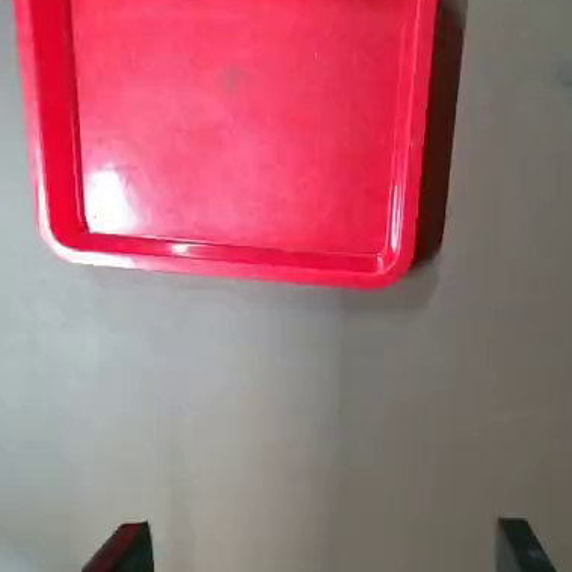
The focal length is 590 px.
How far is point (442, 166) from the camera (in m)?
0.483
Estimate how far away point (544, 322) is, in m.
0.509
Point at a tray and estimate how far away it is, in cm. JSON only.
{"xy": [240, 107], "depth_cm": 48.7}
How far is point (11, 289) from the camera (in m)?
0.560
